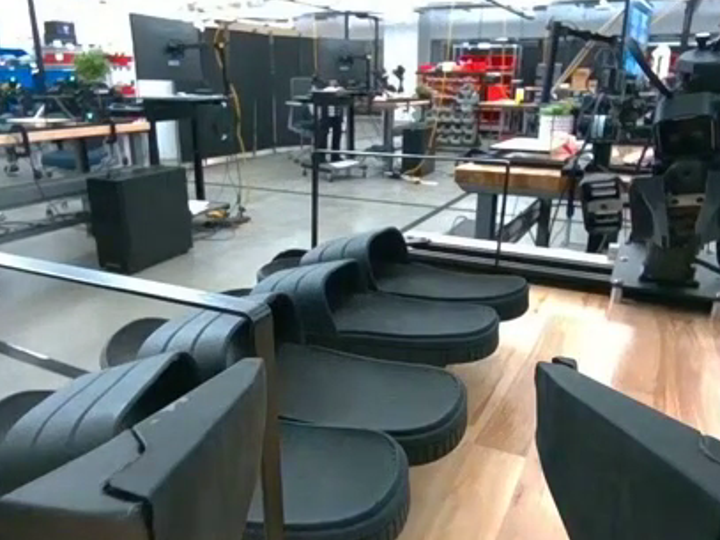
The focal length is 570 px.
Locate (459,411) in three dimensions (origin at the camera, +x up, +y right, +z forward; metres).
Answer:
(-0.081, 0.057, 0.325)

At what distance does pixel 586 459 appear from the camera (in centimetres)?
8.5

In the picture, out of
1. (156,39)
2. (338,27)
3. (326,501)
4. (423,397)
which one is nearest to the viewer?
(326,501)

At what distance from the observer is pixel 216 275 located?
345.9cm

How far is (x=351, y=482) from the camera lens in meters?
0.267

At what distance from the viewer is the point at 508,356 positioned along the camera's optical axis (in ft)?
1.842

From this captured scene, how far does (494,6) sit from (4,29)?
12.204ft

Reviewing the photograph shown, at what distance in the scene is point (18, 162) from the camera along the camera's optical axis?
354.8cm

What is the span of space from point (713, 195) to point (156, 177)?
3486 millimetres

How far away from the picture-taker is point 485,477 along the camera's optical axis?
0.390 meters

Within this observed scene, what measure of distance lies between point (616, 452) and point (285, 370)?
30.5 cm

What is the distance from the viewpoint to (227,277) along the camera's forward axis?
346.2cm

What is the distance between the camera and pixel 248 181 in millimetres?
5572

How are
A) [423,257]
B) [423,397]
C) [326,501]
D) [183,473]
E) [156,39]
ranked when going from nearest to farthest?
[183,473] < [326,501] < [423,397] < [423,257] < [156,39]

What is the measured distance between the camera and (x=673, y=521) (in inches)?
2.62

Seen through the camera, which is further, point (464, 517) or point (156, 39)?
point (156, 39)

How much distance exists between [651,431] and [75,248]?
13.339 feet

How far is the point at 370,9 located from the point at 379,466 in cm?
524.9

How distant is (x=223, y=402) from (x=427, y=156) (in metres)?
5.266

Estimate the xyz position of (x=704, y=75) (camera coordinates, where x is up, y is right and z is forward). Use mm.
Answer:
(186, 331, 552)

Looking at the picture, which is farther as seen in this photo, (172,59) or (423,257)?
(172,59)

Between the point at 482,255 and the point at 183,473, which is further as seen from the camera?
the point at 482,255

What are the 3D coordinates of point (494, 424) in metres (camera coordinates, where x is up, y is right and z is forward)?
(-0.122, 0.106, 0.450)
